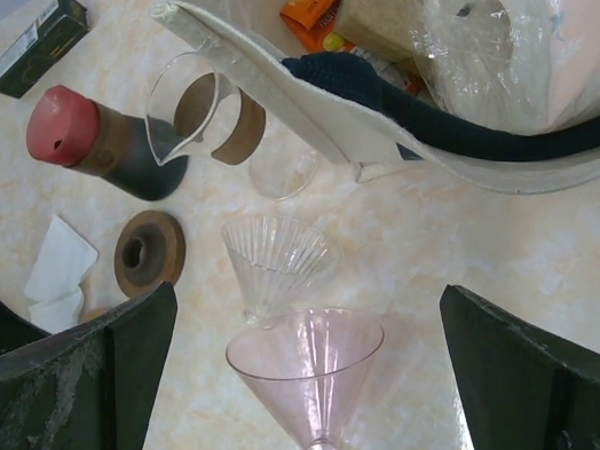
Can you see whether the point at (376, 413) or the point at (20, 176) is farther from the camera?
The point at (20, 176).

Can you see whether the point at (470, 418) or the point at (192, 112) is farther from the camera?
The point at (192, 112).

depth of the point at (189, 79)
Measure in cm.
Approximately 35.5 centimetres.

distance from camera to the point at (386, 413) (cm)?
It's 33.6 centimetres away.

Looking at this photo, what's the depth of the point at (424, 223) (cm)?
34.8 centimetres or so.

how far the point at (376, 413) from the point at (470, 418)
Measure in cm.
About 23.8 centimetres, straight-line.

